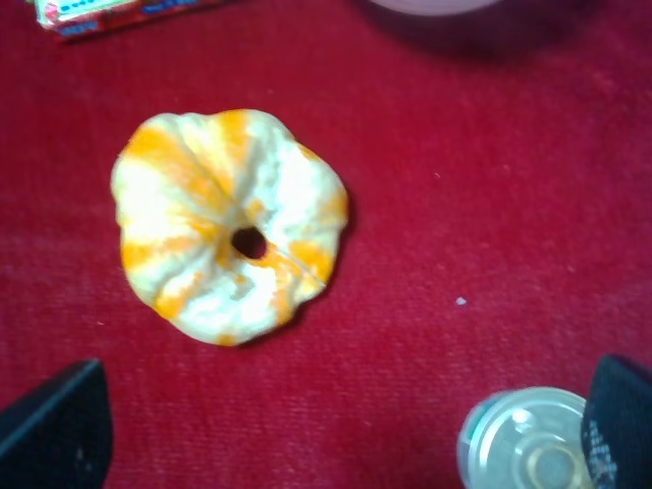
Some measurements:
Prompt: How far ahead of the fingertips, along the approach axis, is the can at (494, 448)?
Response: Approximately 10.0 centimetres.

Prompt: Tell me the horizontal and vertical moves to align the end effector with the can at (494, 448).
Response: Adjust 6.4 centimetres right and 10.0 centimetres down.

